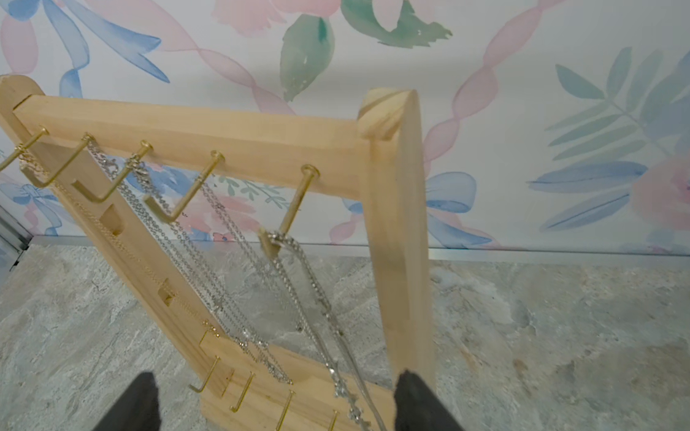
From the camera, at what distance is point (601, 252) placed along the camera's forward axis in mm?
487

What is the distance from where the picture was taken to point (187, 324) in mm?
369

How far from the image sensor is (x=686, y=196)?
42.6 cm

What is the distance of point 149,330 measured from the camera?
1.725ft

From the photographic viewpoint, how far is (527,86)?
0.359 m

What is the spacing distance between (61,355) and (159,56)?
40.8cm

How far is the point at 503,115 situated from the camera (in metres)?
0.384

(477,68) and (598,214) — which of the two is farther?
(598,214)

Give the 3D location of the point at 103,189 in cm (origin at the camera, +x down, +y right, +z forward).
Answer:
(-1.5, -15.8, 24.9)

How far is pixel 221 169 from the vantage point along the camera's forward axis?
15.6cm

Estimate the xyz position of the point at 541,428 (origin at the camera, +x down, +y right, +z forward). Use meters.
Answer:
(0.165, 0.163, 0.408)

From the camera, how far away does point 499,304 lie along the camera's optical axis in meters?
0.474

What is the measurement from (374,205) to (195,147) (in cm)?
7.4

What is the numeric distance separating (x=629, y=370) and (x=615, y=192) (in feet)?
0.482

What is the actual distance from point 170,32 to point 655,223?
500mm

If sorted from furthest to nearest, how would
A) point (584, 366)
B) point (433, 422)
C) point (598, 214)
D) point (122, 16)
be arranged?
point (598, 214), point (584, 366), point (122, 16), point (433, 422)

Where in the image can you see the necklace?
[352,414]

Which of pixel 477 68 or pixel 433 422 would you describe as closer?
pixel 433 422
